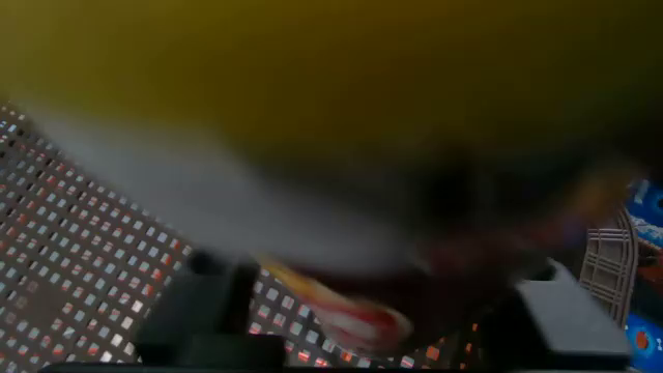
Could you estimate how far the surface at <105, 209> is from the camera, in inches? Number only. 10.1
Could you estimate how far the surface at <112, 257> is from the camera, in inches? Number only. 9.6
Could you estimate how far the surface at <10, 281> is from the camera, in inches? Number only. 9.6
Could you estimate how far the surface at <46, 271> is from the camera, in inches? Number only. 9.6
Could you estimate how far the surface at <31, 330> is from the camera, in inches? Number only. 9.1
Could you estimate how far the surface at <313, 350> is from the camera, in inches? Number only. 8.1
